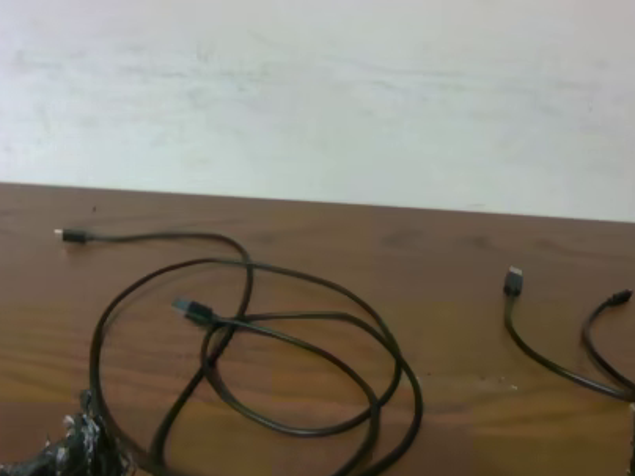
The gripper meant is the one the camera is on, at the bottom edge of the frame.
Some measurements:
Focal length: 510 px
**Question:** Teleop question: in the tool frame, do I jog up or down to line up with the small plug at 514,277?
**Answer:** For pointing at the small plug at 514,277, the required vertical shift in the end effector's frame is down.

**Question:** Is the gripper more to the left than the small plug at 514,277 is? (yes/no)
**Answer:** yes

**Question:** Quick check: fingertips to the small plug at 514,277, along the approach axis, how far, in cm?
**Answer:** Along the gripper's pointing direction, the small plug at 514,277 lies ahead of the fingertips by 35.9 centimetres.

